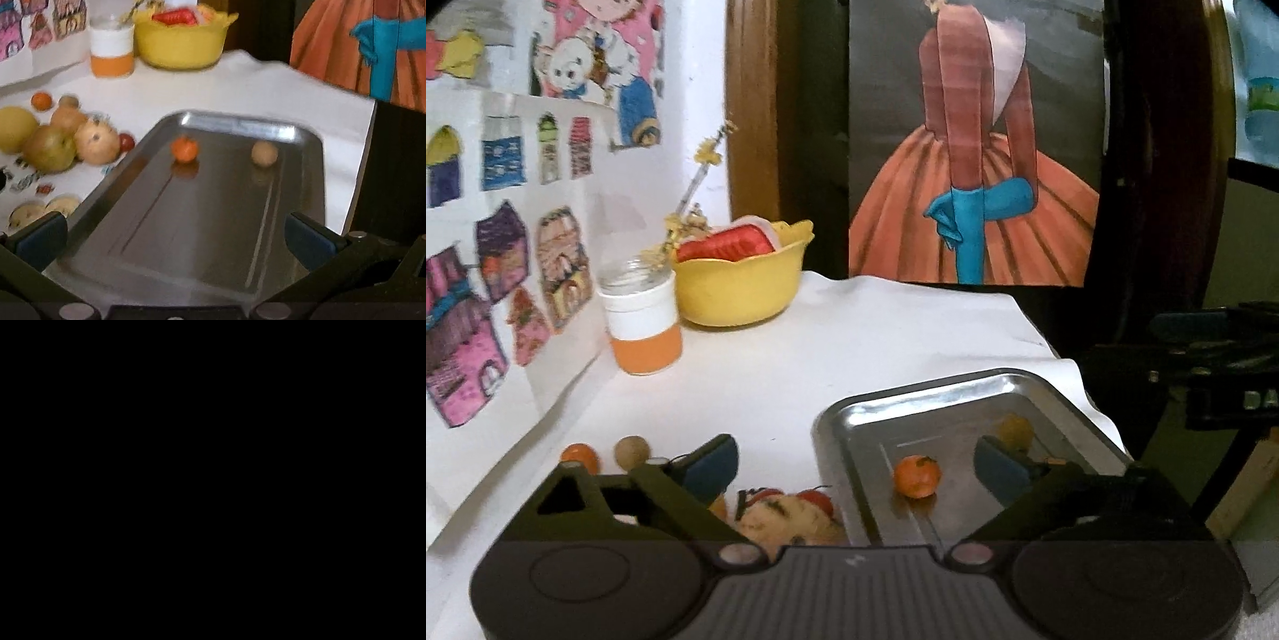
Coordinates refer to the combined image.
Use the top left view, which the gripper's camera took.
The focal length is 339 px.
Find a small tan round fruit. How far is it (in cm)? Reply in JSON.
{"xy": [264, 154], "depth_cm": 34.8}
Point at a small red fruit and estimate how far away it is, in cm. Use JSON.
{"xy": [127, 142], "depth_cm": 37.8}
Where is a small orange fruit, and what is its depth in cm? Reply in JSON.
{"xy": [184, 148], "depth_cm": 35.9}
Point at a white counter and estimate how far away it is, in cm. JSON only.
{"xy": [262, 93], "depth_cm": 55.4}
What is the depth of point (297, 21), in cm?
83.7
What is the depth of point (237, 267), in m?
0.239
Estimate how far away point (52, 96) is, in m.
0.525
